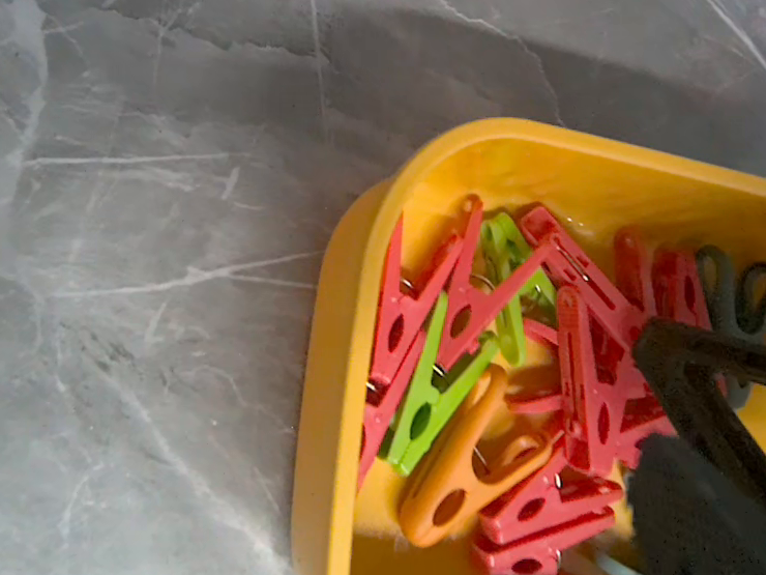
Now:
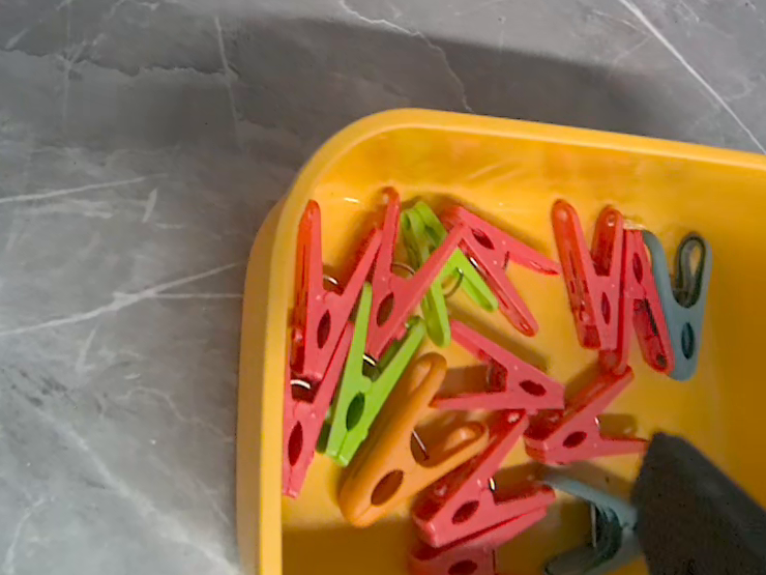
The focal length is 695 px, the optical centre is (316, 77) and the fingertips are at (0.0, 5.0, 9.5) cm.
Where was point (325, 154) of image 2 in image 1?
[424, 158]
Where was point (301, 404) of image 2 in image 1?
[368, 406]
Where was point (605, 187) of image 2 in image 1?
[701, 221]
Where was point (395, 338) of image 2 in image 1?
[468, 352]
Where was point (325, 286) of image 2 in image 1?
[401, 289]
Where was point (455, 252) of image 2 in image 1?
[536, 270]
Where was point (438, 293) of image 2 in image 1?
[515, 311]
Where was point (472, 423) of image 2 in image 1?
[535, 431]
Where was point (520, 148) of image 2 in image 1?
[619, 171]
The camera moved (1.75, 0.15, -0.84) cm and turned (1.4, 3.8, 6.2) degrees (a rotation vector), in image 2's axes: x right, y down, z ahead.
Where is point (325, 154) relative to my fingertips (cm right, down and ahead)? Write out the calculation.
In image 1: (424, 158)
Lens distortion: small
Corrected for the turn = (424, 158) rotated by (-1.4, -3.8, -6.2) degrees = (386, 165)
Shift in x = 386 - 325 = 61 px
Pixels from centre = 386 - 316 = 70 px
Depth = (focal length * move right - pixels from centre * move ahead) / shift = (695 * 1.75 - 70 * (-0.84)) / 61 = (1216.25 - (-58.8)) / 61 = 1275.05 / 61 = 20.9 cm
Right of the camera = (x - centre x) * depth / focal length = (325 - 316) * 20.9 / 695 = 0.3 cm
Down from the camera = (y - centre y) * depth / focal length = (154 - 77) * 20.9 / 695 = 2.3 cm
From the fingertips = (right, down, depth) - fingertips = (0.3, 2.3, 20.9) - (0.0, 5.0, 9.5) = (0.3, -2.7, 11.4) cm
Would closing now pinch that exact spot? no
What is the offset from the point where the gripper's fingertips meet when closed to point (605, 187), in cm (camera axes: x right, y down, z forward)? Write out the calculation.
In image 1: (701, 221)
Lens distortion: small
Corrected for the turn = (701, 221) rotated by (-1.4, -3.8, -6.2) degrees = (658, 195)
Shift in x = 658 - 605 = 53 px
Pixels from centre = 658 - 316 = 342 px
Depth = (focal length * move right - pixels from centre * move ahead) / shift = (695 * 1.75 - 342 * (-0.84)) / 53 = (1216.25 - (-287.28)) / 53 = 1503.53 / 53 = 28.4 cm
Right of the camera ~ 11.9 cm
Down from the camera ~ 4.2 cm
From the fingertips = (right, down, depth) - fingertips = (11.9, 4.2, 28.4) - (0.0, 5.0, 9.5) = (11.9, -0.8, 18.9) cm
Would closing now pinch that exact spot? no
